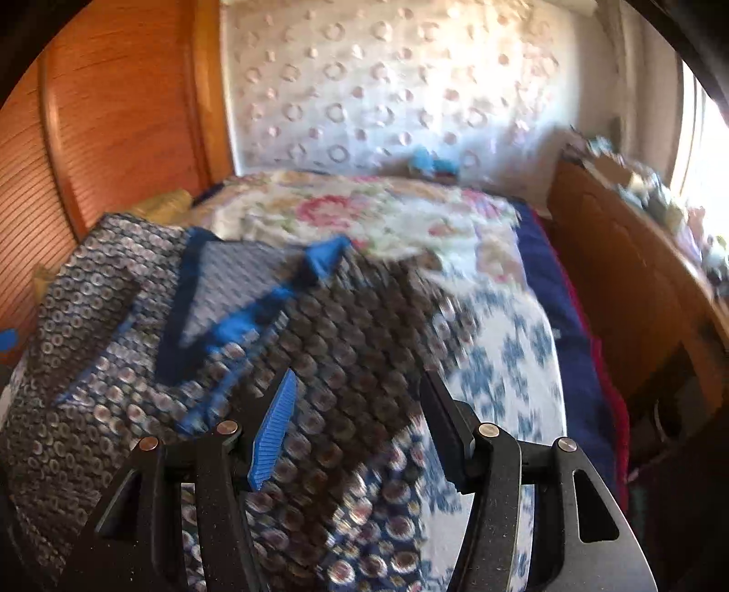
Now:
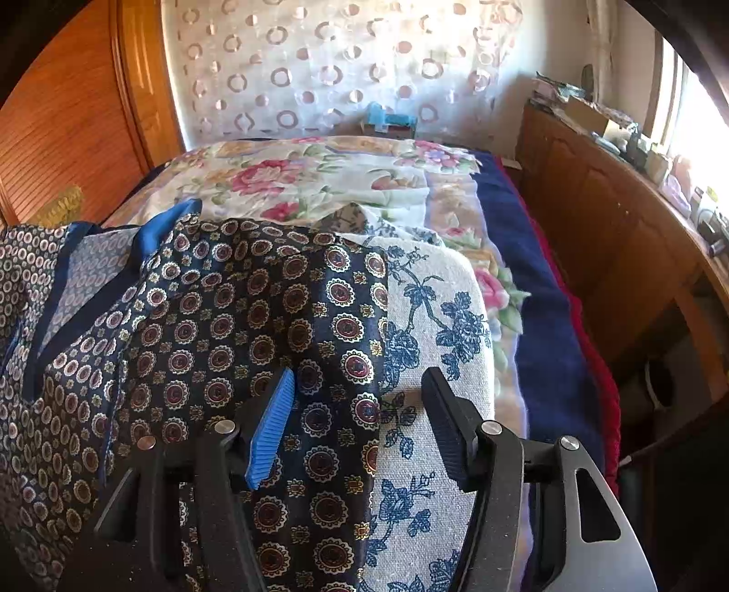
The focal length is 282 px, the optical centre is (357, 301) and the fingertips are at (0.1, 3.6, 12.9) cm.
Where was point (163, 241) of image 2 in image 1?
[335, 265]
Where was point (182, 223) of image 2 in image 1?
[349, 254]
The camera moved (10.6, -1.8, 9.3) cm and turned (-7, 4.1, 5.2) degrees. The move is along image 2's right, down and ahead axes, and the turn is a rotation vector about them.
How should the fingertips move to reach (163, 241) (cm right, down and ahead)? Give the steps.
Same point in image 1: (335, 265)
Lens distortion: too large to triangulate
Depth: about 17.5 cm
Right of the camera: about -14.9 cm
Down from the camera: about -4.7 cm
From the fingertips = (right, down, depth) - fingertips = (-14.9, -4.7, 17.5) - (0.1, 3.6, 12.9) = (-15.0, -8.3, 4.6) cm
Between the fingers? no
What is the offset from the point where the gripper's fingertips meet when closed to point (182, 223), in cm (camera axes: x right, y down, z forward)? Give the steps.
Same point in image 1: (349, 254)
Lens distortion: too large to triangulate
Depth: about 18.1 cm
Right of the camera: about -13.5 cm
Down from the camera: about -6.0 cm
From the fingertips = (right, down, depth) - fingertips = (-13.5, -6.0, 18.1) - (0.1, 3.6, 12.9) = (-13.6, -9.6, 5.2) cm
Between the fingers? no
